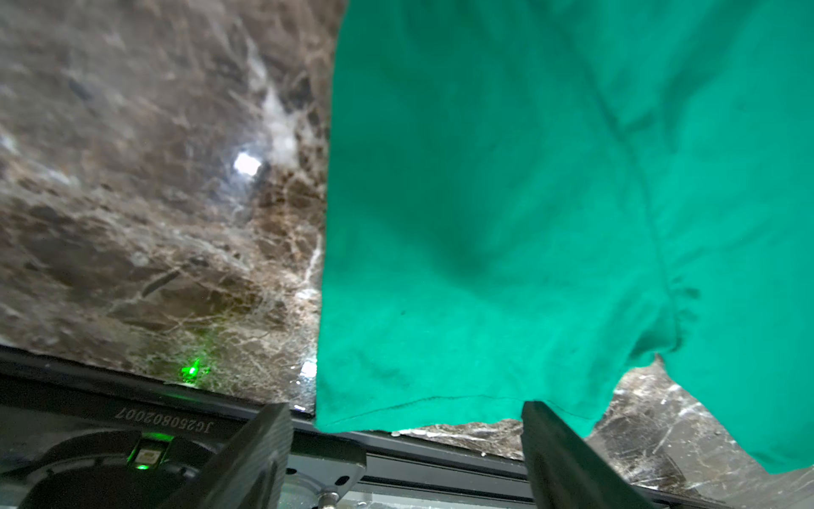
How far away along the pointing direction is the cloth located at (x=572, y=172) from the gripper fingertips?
About 3.7 cm along the axis.
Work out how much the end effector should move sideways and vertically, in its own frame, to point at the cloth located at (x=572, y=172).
The gripper should go 5.8 cm right and 6.7 cm up.
